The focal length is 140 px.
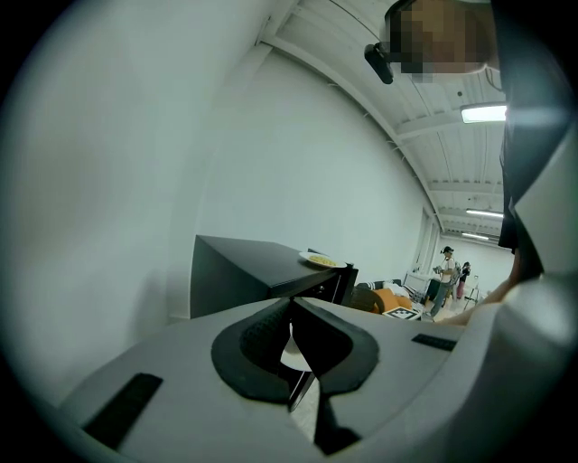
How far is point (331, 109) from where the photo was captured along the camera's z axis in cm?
106.0

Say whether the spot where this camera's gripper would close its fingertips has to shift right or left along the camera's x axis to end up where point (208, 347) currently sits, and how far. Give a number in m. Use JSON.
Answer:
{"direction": "left", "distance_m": 0.043}

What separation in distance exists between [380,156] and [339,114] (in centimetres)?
79.5

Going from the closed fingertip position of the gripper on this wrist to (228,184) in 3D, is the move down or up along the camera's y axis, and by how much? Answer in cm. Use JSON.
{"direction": "up", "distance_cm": 34.3}

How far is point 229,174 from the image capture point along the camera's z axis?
30.76 inches

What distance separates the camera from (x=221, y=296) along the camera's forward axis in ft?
0.82

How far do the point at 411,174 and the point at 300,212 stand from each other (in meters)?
2.53

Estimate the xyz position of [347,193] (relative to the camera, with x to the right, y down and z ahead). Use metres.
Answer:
(0.563, -0.362, 1.238)

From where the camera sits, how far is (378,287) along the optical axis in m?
1.63

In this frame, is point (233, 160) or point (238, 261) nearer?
point (238, 261)

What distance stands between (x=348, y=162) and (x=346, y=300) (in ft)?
4.13

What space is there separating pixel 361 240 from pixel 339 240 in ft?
1.22

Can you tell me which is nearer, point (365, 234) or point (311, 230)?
point (311, 230)

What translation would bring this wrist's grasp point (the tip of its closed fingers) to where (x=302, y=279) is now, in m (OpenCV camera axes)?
(0.016, 0.035, 0.130)

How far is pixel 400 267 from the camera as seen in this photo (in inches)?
81.54

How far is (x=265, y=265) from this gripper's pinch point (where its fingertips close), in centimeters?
16.3

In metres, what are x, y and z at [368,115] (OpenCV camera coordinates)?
(1.041, -1.515, 1.307)

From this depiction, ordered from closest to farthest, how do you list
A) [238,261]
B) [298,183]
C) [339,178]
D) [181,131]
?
1. [238,261]
2. [181,131]
3. [298,183]
4. [339,178]

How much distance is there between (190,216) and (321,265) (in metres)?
0.77

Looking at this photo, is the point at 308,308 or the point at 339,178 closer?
the point at 308,308

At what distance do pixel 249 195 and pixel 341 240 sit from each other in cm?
93.8

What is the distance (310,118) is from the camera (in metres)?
0.97

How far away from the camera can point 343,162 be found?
118.0 cm

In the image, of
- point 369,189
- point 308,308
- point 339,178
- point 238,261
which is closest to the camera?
point 308,308

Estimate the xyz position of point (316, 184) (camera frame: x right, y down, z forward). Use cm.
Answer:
(22.5, -38.1, 107.5)

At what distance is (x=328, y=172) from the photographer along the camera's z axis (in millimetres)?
1113

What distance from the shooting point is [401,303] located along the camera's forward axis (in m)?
1.38
